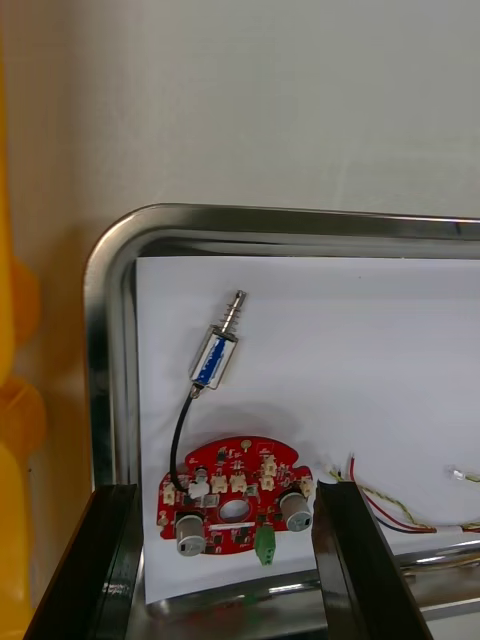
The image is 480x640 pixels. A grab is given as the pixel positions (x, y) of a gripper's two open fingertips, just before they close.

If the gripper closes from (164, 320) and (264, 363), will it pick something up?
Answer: Yes

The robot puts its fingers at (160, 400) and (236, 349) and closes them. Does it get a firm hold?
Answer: No

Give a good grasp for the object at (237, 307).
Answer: [[184, 328], [246, 354]]

